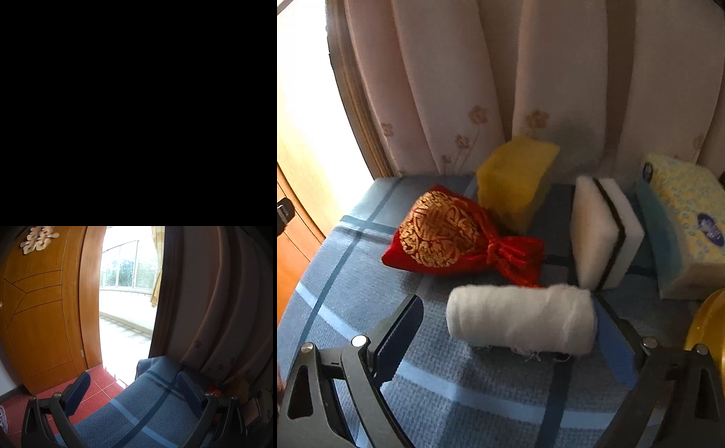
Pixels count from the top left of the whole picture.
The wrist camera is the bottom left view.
Input: Which of the two, the point at (49, 337) or the point at (132, 322), is further from the camera?
Output: point at (132, 322)
Input: distance the point at (145, 403) and the open doorway @ (128, 303)
In metres, please. Number only.
Output: 2.634
Input: Is distance camera to the point at (211, 351) smaller than 0.4 m?
Output: Yes
Input: Taking depth into account, what's the distance between the point at (61, 319) and the point at (141, 293), in metres? Number only.
Output: 1.952
Input: How much distance lies between the point at (211, 351) and the point at (132, 322), point to point, in metres? Number only.
Output: 2.514
